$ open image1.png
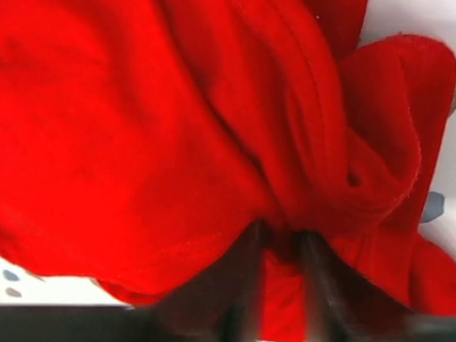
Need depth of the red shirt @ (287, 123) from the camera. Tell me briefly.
Approximately 115 mm.
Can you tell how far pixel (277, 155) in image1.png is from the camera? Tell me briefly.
About 118 mm from the camera.
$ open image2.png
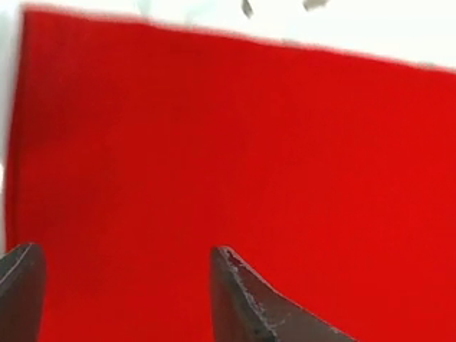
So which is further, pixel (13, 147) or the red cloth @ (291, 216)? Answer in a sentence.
The red cloth @ (291, 216) is more distant.
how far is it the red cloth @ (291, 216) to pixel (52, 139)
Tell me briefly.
About 114 mm.
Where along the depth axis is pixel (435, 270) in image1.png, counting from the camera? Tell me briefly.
Depth: 146 mm.
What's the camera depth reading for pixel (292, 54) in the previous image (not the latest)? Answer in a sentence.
Its depth is about 105 mm.
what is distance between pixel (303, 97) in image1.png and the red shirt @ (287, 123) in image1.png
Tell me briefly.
~11 mm
